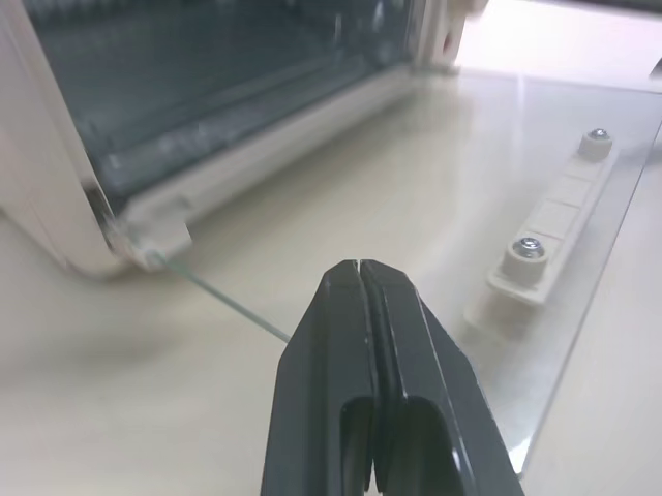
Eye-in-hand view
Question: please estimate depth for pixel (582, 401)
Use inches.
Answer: 5.5 inches.

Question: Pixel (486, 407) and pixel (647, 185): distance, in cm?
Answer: 24.2 centimetres.

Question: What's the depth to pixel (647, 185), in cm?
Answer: 23.3 centimetres.

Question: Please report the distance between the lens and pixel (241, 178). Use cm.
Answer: 19.7 centimetres.

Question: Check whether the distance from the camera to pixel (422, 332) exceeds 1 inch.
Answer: Yes.

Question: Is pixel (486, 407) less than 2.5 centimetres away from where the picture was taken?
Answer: No.

